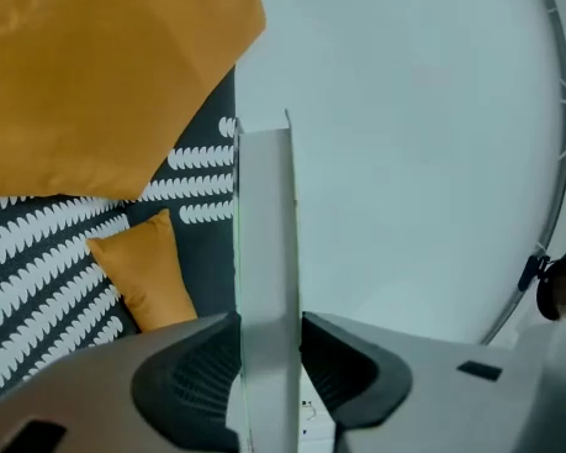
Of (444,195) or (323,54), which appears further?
(444,195)

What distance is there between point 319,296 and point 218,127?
2.091 feet

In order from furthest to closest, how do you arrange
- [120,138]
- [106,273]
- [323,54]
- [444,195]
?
[444,195] > [323,54] > [106,273] > [120,138]

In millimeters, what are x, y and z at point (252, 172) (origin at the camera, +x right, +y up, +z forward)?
(-18, 32, 105)

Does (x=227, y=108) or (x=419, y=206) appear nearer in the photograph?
(x=227, y=108)

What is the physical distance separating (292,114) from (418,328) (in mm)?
1187

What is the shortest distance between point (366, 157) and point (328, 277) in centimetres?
40.9

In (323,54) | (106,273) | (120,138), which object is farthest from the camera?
(323,54)

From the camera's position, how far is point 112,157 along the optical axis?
8.44 inches

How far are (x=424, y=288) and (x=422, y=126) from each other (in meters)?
0.667

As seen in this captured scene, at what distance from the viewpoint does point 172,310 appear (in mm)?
420

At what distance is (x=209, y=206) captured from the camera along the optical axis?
17.35 inches

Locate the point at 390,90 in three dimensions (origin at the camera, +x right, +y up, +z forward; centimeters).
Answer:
(30.4, 37.6, 41.2)

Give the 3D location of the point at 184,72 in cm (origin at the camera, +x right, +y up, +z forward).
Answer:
(-15.7, 25.1, 22.5)

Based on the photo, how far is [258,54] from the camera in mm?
363

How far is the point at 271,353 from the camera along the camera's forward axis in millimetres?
95

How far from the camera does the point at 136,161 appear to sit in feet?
0.882

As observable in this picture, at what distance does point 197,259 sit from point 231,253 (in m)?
0.095

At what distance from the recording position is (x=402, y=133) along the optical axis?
1.515ft

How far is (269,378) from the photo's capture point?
0.095 m

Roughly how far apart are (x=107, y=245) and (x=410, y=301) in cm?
107.4

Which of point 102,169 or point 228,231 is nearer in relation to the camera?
point 102,169

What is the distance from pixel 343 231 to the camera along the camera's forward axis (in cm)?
57.1
